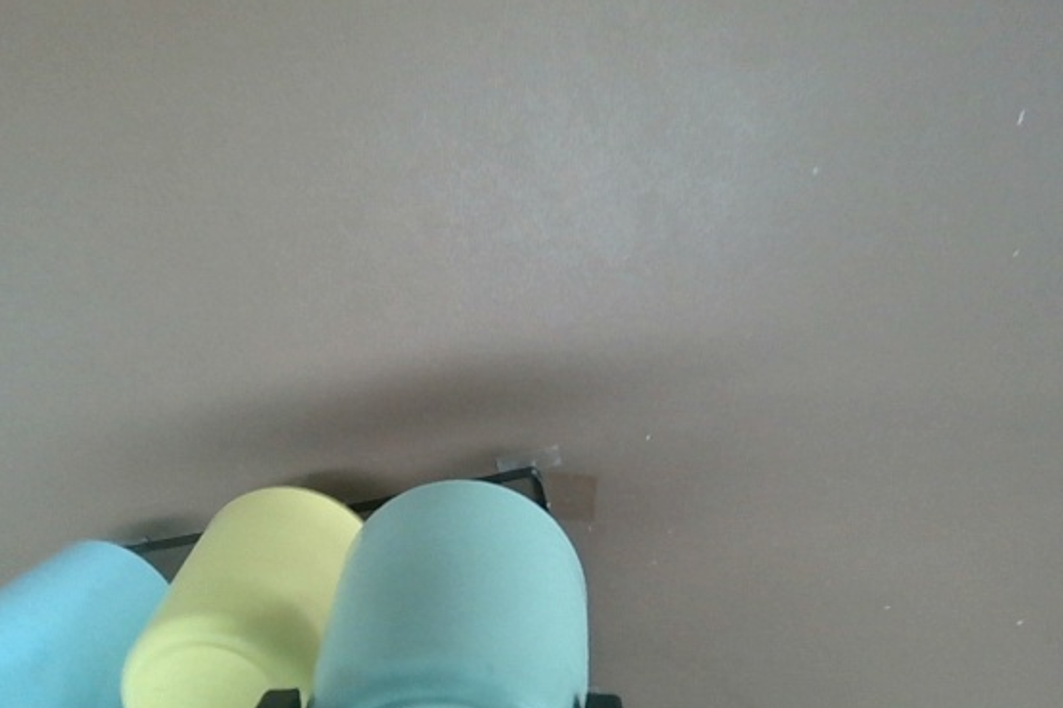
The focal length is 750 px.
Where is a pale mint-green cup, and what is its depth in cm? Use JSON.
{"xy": [453, 630], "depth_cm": 14.8}
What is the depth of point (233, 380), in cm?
35.5
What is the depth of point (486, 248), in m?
0.34
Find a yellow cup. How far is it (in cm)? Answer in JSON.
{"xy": [233, 618], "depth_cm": 21.9}
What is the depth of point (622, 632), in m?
0.38
